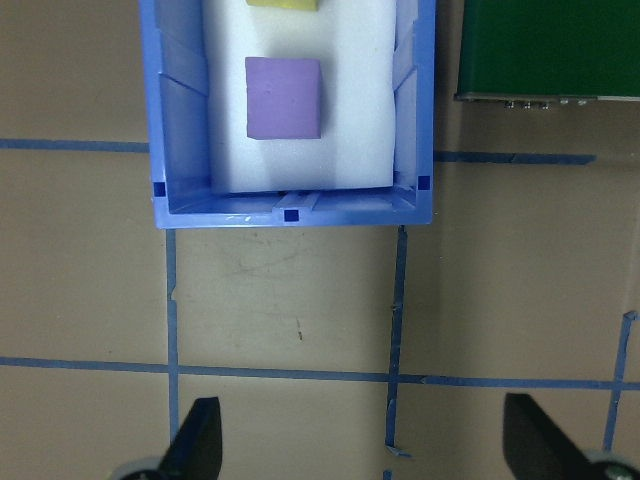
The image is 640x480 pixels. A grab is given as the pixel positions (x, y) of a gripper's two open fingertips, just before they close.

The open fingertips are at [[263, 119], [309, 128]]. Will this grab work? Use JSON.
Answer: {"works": false, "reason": "too_narrow"}

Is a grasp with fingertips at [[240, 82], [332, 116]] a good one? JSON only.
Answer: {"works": true}

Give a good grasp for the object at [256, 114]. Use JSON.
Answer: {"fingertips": [[241, 102], [332, 102]]}

